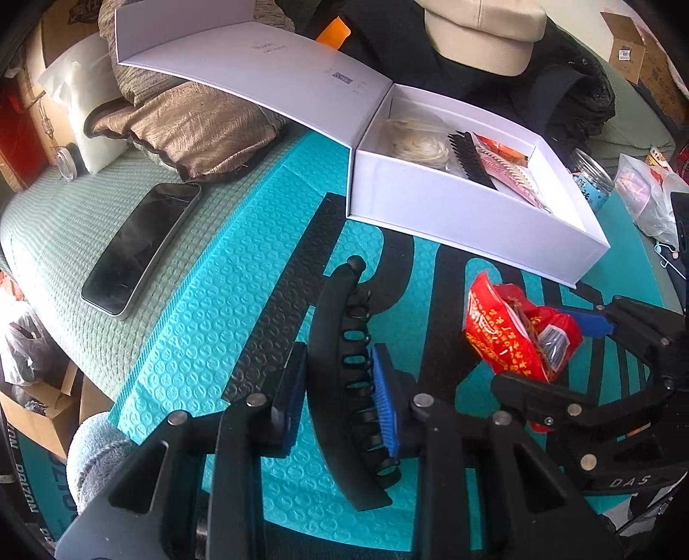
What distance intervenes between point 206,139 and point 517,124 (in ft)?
1.281

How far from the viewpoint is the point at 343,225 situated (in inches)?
7.76

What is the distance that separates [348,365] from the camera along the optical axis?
0.370 ft

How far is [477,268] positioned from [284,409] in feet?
0.557

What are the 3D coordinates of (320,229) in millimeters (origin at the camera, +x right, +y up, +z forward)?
(-15, 35, 192)

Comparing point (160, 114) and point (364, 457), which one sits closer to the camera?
point (364, 457)

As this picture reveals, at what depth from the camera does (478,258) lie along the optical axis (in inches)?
7.43

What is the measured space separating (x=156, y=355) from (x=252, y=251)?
0.312 ft

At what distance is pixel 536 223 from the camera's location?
5.87 inches

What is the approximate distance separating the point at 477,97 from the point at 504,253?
0.248 metres

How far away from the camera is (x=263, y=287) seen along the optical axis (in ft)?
0.526

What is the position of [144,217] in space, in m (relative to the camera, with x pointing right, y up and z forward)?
(-0.182, 0.056, 0.193)

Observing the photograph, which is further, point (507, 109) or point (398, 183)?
point (507, 109)

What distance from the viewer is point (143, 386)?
114 millimetres

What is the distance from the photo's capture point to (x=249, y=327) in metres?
0.144

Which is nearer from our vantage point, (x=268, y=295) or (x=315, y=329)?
(x=315, y=329)

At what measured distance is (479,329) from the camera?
0.428ft

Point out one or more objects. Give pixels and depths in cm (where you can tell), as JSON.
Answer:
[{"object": "phone", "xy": [138, 250], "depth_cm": 17.3}, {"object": "teal mat", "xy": [206, 323], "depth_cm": 14.1}, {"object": "brown pillow", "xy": [193, 129], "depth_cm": 21.8}, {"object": "beige cap", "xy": [482, 30]}, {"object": "plastic bag", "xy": [646, 198]}]
